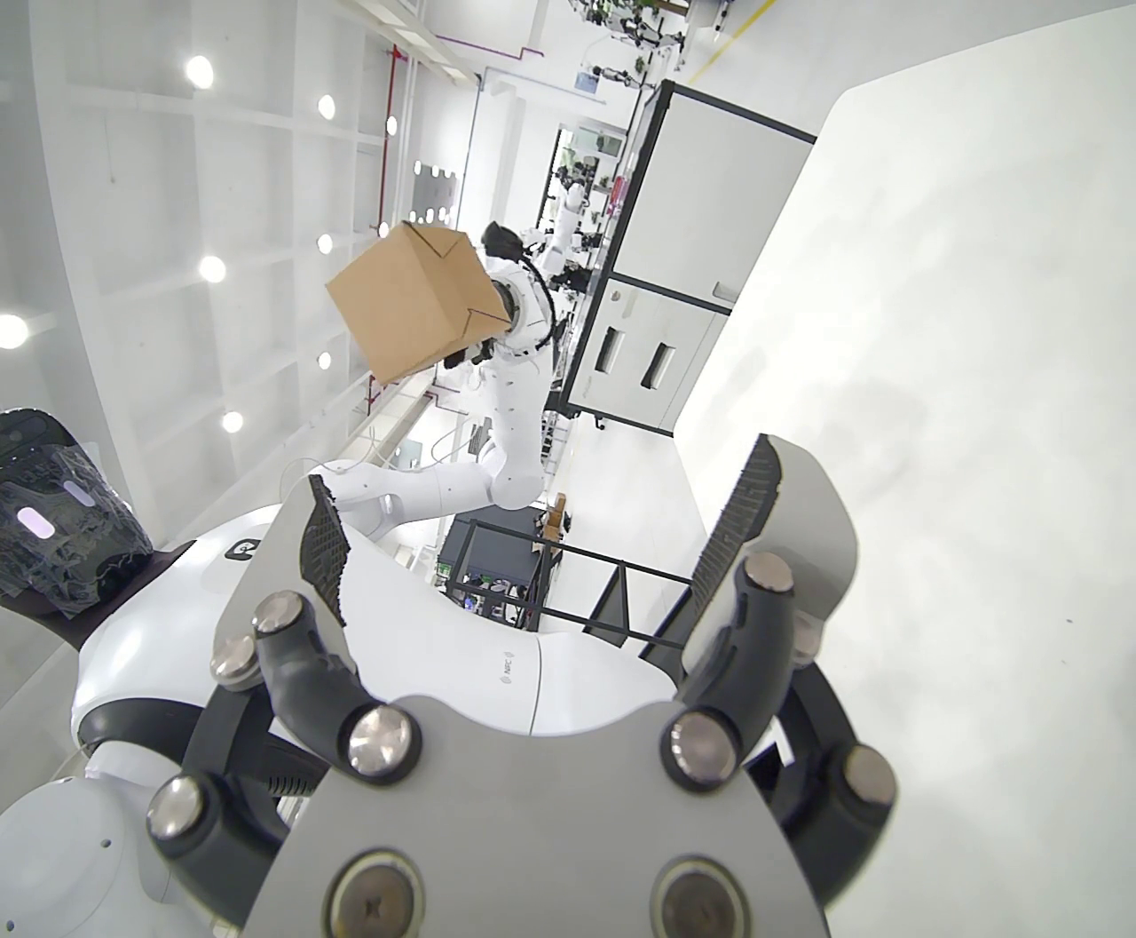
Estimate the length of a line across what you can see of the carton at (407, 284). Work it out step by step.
True size ≈ 8.3 cm
Edge pixels: (379, 240), (451, 354)
Apparent size = sqrt((451 - 379)^2 + (354 - 240)^2) = 135 px
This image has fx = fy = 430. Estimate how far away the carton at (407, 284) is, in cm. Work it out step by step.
Distance = focal length * true size / apparent size = 430 * 8.3 / 135 = 26.4 cm
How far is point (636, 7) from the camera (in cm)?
412.8
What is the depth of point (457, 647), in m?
0.47
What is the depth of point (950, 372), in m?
0.30
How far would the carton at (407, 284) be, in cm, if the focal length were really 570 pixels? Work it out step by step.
Distance = focal length * true size / apparent size = 570 * 8.3 / 135 = 35.0 cm
